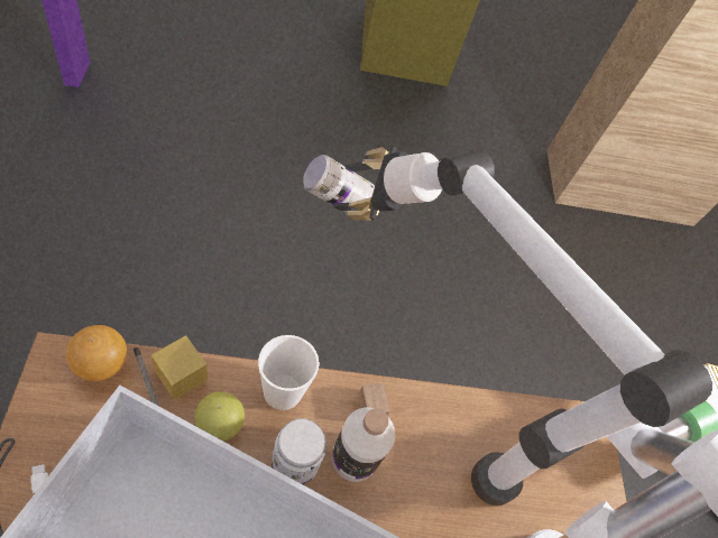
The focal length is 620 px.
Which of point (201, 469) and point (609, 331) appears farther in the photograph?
point (201, 469)

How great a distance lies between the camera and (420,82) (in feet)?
8.015

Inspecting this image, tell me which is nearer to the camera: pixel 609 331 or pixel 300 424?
pixel 609 331

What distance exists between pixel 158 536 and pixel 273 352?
0.271 meters

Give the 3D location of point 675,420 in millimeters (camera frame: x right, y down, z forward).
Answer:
(426, 204, 835)

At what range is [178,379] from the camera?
845mm

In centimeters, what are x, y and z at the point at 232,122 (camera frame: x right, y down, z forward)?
(-43.5, -50.4, 214.3)

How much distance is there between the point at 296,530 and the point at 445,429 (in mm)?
263

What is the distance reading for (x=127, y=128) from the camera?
6.707 feet

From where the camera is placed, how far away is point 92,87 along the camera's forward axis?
2.114m

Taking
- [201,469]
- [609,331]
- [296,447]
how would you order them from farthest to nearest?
[201,469] → [296,447] → [609,331]

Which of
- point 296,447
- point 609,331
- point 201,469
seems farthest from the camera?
point 201,469

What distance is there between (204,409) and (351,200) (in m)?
0.411

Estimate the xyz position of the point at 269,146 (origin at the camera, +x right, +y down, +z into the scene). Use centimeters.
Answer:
(-30.3, -41.8, 211.5)

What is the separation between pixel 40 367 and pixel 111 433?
0.559 feet

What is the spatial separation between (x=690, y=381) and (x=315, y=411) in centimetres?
52.3

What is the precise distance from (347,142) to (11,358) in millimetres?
1237

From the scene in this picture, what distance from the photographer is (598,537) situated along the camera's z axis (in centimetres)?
68.9

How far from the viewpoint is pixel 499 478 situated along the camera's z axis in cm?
84.0

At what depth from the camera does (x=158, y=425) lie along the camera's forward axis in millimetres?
796

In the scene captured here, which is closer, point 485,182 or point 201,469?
point 485,182

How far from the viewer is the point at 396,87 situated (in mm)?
2399

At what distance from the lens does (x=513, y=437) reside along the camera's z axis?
0.945 m
